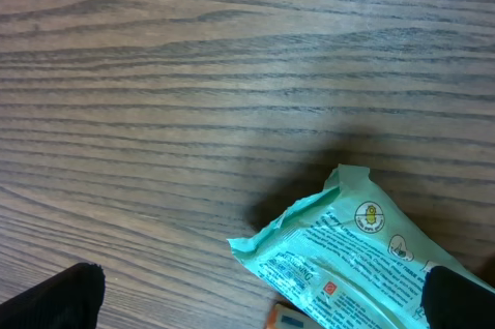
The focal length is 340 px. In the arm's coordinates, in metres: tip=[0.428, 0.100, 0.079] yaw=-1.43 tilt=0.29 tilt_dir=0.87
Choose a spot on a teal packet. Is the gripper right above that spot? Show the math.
Teal packet: at (344, 255)
Spot straight below the gripper: (290, 210)
Error right in the picture ~ 0.024 m
Error up in the picture ~ -0.018 m
Picture right, in the arm's axes = (cos(yaw), sin(yaw)) = (cos(-1.43), sin(-1.43)) = (0.140, -0.990)
Picture up, in the arm's axes = (-sin(yaw), cos(yaw)) = (0.990, 0.140)
Move = error right * picture right + error up * picture up = 0.024 * (0.140, -0.990) + (-0.018) * (0.990, 0.140) = (-0.014, -0.026) m
New position = tip + move = (0.428, 0.100) + (-0.014, -0.026) = (0.414, 0.074) m
Distance to move = sqrt((-0.014)**2 + (-0.026)**2) = 0.030 m
Lined up (within 0.02 m)? 0.030 >= 0.02, so no
